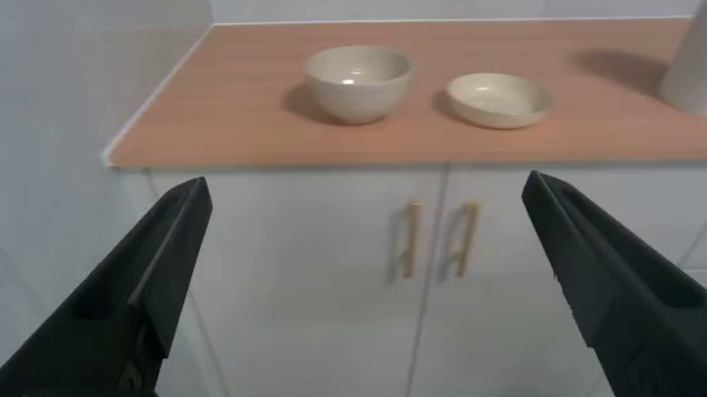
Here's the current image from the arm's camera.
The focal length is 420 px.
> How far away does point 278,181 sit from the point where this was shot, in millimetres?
497 mm
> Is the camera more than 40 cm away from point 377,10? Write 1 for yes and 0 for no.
1
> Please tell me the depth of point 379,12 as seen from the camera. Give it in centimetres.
91.2 cm
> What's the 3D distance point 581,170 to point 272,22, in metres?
0.688 m
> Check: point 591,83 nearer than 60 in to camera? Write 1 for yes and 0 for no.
1
